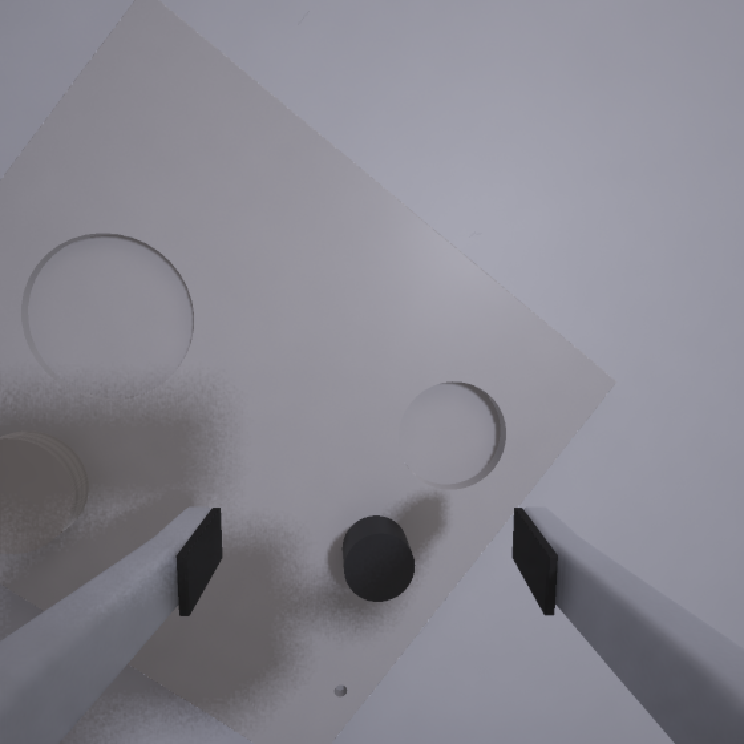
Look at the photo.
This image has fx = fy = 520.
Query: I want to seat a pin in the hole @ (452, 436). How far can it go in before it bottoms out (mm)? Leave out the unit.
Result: 6
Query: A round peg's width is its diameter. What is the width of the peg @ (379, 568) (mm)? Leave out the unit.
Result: 24
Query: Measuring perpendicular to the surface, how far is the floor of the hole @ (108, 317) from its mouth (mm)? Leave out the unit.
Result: 4
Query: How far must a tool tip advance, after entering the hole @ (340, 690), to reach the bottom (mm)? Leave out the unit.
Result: 4
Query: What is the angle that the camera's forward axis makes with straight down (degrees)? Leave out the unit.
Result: 8
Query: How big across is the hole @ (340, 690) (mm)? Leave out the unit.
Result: 5
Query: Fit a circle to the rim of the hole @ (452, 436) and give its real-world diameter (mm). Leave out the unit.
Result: 39
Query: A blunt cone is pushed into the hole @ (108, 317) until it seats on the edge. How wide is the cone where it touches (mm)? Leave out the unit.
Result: 55
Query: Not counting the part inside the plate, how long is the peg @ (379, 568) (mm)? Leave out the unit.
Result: 16
